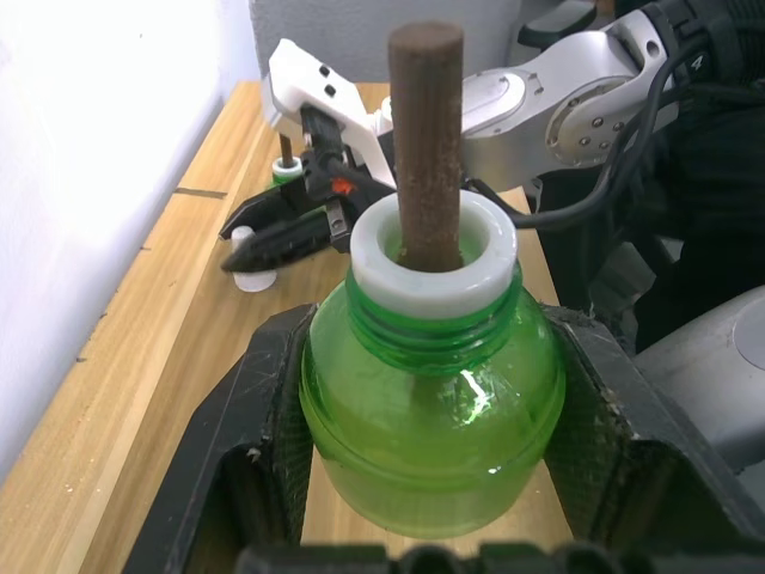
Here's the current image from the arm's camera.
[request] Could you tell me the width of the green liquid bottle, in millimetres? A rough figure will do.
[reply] 40 millimetres.
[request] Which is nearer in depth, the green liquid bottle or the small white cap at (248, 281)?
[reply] The green liquid bottle.
